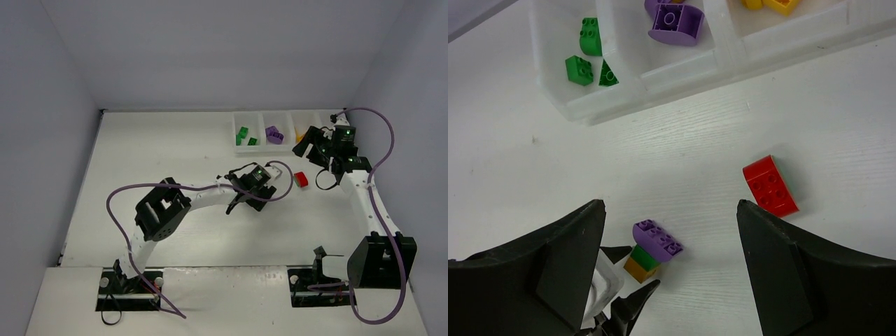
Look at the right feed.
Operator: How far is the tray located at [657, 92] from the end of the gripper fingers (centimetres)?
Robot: 21.1
